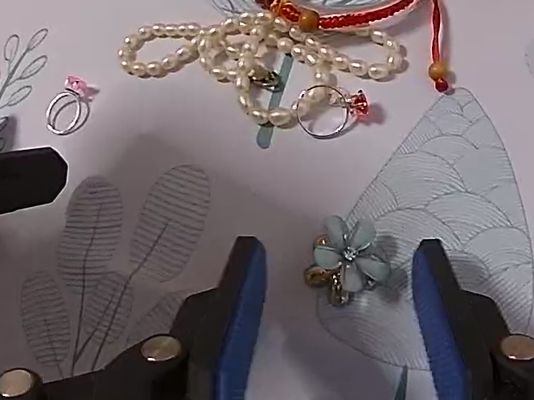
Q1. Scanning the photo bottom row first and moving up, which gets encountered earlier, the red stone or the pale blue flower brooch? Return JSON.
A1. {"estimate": "the pale blue flower brooch"}

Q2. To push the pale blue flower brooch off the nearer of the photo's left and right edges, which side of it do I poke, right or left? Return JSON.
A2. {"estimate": "left"}

